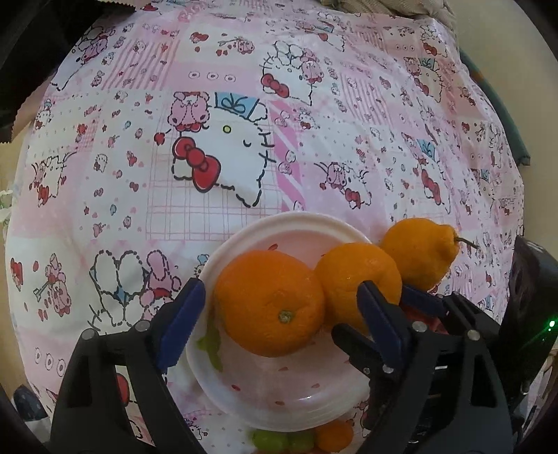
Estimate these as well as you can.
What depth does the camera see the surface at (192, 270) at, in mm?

155 mm

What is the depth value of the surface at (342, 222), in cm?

19.1 cm

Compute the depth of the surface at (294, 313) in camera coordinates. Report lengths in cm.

10.2 cm

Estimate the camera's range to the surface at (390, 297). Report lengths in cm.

14.1 cm

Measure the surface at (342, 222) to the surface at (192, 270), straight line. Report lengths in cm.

13.6 cm

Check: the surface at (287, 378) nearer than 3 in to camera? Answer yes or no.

no

